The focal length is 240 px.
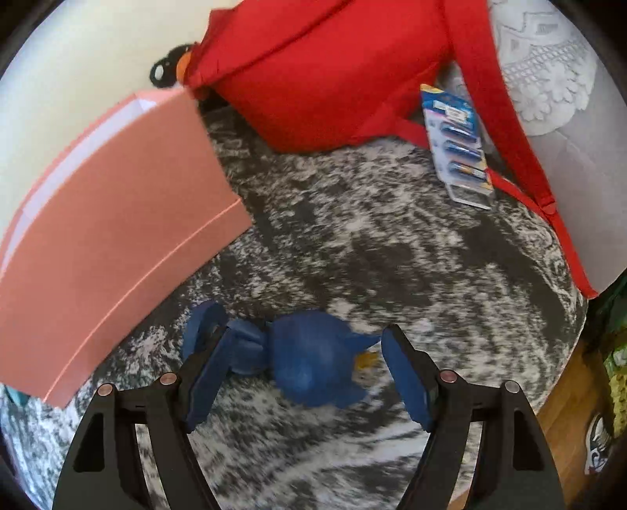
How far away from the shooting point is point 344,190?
24.7 cm

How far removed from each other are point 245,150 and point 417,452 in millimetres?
386

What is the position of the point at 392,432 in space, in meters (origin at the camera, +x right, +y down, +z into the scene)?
(0.060, 0.117, 0.134)

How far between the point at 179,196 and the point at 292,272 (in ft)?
0.366

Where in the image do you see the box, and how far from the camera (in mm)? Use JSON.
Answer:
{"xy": [118, 220], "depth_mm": 121}

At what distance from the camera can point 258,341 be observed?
147 mm

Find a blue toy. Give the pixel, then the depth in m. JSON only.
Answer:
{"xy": [302, 359], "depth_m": 0.127}

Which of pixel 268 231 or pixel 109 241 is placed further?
pixel 268 231

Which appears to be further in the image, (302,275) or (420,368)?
(302,275)

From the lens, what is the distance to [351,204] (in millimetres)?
236

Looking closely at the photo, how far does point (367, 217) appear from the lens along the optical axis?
0.740 feet

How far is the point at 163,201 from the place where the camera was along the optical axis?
0.464ft

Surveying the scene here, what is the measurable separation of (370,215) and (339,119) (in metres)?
0.125

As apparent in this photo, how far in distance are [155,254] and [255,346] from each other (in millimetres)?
107

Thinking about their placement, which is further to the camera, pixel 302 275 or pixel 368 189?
pixel 368 189

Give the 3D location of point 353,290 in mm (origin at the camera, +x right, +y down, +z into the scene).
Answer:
(37, 19, 191)

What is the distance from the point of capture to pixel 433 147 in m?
0.222

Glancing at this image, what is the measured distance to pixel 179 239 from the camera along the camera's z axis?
0.172 meters

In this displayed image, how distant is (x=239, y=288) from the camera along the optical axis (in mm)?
203
